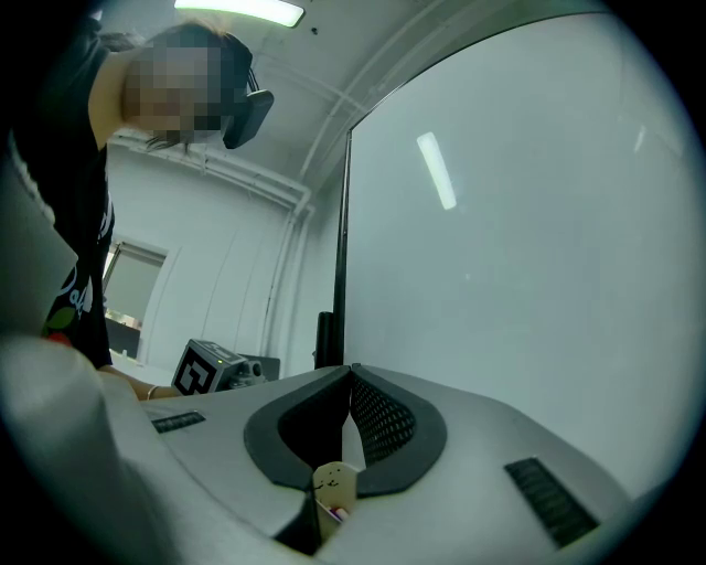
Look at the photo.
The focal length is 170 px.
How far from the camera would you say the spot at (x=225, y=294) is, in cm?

109.7 centimetres.

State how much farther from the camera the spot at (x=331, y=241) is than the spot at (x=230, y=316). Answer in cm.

39.2 centimetres.

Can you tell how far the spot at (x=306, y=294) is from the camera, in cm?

146.0 centimetres.

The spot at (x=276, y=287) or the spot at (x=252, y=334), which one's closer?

The spot at (x=252, y=334).

